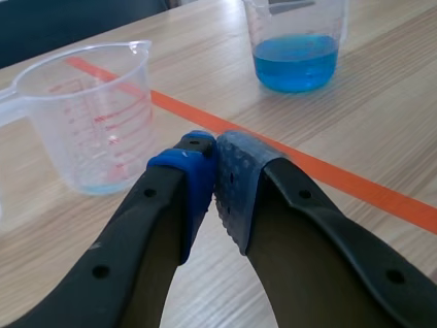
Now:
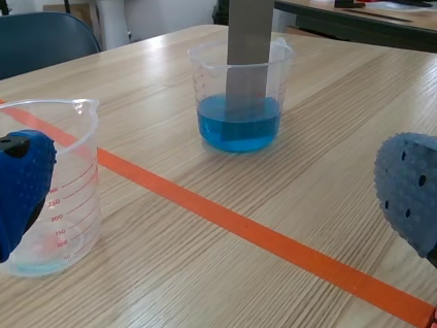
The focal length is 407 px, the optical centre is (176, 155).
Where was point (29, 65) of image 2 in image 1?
[103, 27]
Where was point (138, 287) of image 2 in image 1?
hidden
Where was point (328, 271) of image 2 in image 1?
[367, 193]
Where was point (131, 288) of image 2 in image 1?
hidden
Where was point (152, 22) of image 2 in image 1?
out of view
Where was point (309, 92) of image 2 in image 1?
[378, 32]
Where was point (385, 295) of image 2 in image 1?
[423, 213]
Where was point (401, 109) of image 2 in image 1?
out of view
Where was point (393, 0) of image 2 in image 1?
out of view
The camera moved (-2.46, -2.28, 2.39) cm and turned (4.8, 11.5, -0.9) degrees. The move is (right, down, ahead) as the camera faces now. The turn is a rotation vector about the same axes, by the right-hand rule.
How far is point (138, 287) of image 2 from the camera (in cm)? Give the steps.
Same point in image 1: hidden, so can't triangulate
Depth: about 23.5 cm
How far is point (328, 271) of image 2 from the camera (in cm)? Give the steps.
Same point in image 1: (367, 193)
Lens distortion: small
With the camera's turn undone = (367, 193) rotated by (-4.8, -11.5, 0.9) degrees = (275, 226)
Disparity in x = 275 - 328 = -53 px
Pixels from centre = 275 - 176 = 99 px
Depth = (focal length * move right - pixels from centre * move ahead) / disparity = (407 * (-2.46) - 99 * 2.39) / (-53) = (-1001.22 - 236.61) / (-53) = -1237.83 / (-53) = 23.4 cm
